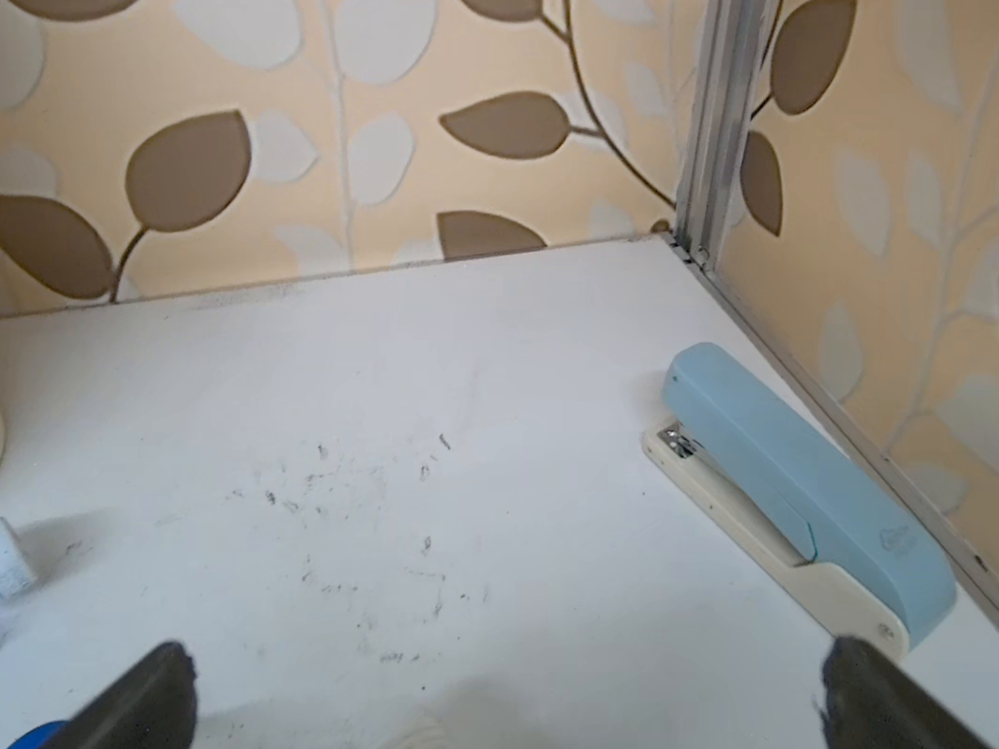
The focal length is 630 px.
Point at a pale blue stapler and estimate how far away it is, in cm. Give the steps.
Position in the image: (803, 511)
Opposite edges: (748, 552), (841, 453)
Size in the image = √((841 − 748)² + (552 − 453)²) = 136 px
Physical size ≈ 6.3 cm
Depth = focal length × physical size / size in the image = 630 × 6.3 / 136 = 29.2 cm
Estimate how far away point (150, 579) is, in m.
0.308
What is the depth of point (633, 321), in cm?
47.1
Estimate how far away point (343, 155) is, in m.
0.503
